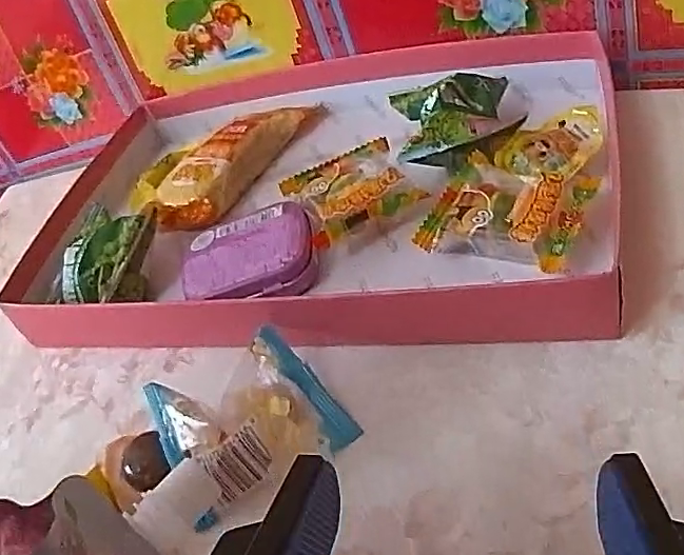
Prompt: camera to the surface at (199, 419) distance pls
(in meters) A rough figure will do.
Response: 0.20 meters

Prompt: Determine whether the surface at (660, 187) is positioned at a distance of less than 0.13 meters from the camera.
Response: No

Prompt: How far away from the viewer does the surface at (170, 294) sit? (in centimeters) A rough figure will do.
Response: 30 centimeters

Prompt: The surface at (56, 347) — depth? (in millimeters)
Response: 301 millimeters

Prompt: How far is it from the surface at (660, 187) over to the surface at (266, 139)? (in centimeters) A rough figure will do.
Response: 20 centimeters

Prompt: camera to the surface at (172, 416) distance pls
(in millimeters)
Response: 204 millimeters

